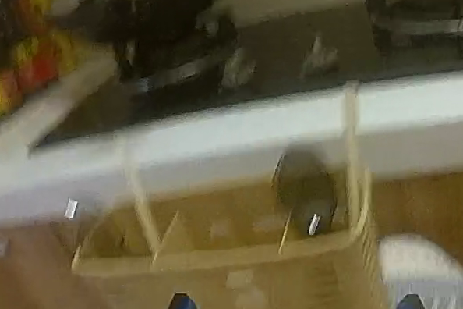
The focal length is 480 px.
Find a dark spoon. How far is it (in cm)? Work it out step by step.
Pixel: (304, 186)
Edge pixels: (276, 200), (336, 184)
Span in pixels = √((336 − 276)² + (200 − 184)²) = 62 px
True span ≈ 3.7 cm
Distance = focal length × true span / span in pixels = 480 × 3.7 / 62 = 28.6 cm
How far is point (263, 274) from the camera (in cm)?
25.3
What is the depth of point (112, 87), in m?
0.741
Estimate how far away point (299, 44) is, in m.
0.649
